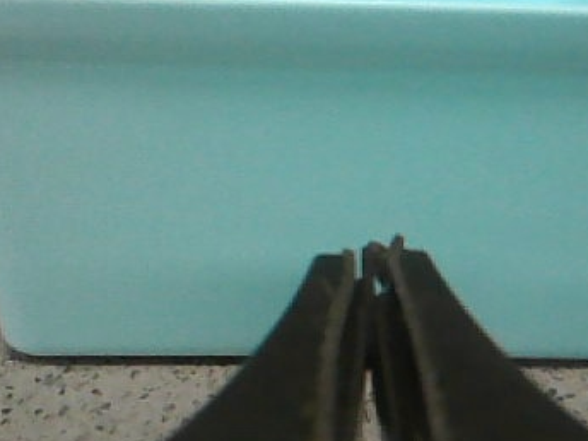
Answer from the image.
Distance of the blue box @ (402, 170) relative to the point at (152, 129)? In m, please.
Estimated: 0.057 m.
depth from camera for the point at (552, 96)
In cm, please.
The depth is 17.8 cm.
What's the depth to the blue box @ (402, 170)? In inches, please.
It's 7.5 in away.
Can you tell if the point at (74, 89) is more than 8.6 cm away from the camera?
Yes
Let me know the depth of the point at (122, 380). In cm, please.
Roughly 22.6 cm.
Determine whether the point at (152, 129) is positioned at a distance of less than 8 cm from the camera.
No
